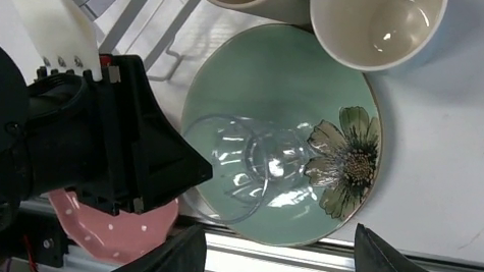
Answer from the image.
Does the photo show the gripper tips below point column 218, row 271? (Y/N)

N

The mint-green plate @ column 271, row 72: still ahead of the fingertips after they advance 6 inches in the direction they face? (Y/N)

Y

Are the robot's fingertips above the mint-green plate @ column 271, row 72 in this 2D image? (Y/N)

N

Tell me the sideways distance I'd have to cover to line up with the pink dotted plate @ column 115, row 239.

left: 8.0 inches

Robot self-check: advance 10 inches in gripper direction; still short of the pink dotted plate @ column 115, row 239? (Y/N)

N

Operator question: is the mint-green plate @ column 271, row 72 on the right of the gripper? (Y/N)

N

